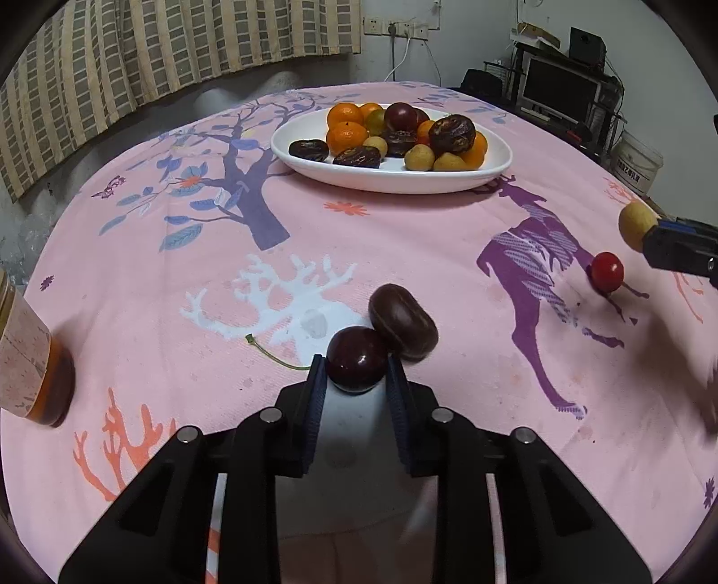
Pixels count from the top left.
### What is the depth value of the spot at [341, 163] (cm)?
21.3 centimetres

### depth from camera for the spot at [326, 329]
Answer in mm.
140 millimetres

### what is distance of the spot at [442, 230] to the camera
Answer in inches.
7.3 inches

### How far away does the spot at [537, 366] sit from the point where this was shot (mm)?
123 millimetres

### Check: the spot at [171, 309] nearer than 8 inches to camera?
yes

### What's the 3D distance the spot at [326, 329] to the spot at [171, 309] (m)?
0.102 metres

